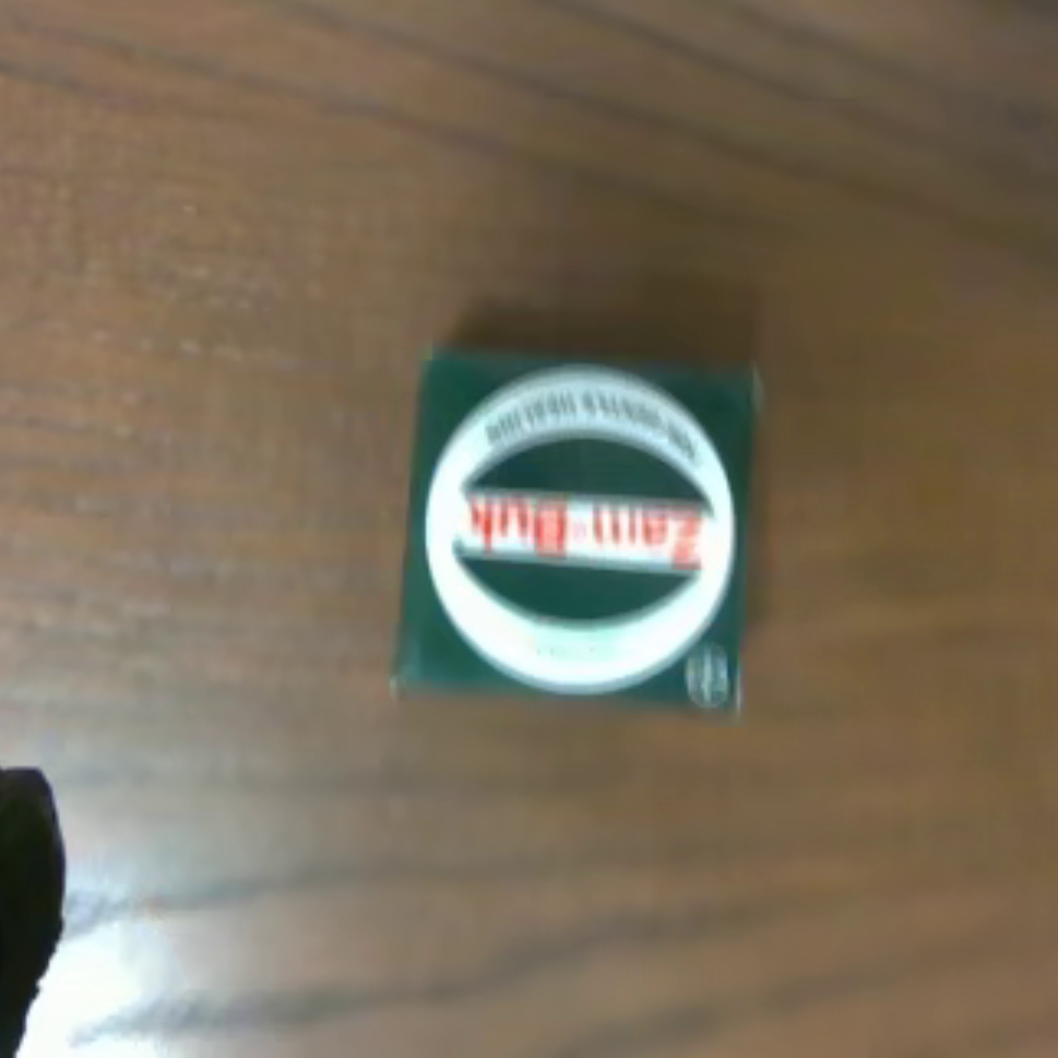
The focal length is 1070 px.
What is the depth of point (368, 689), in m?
0.213
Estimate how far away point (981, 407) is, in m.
0.230
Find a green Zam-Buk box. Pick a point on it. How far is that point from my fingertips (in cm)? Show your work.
Where the fingertips would meet: at (577, 864), depth ≈ 9.5 cm
Green Zam-Buk box: at (578, 506), depth ≈ 19.1 cm
Ahead = object depth - fingertip depth = 19.1 - 9.5 = 9.6 cm
Right of the fingertips ≈ 0.0 cm
Down from the fingertips ≈ -2.9 cm
Distance = √(ahead² + right² + down²) = √(9.6² + 0.0² + (-2.9)²) = 10.0 cm
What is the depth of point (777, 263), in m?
0.226
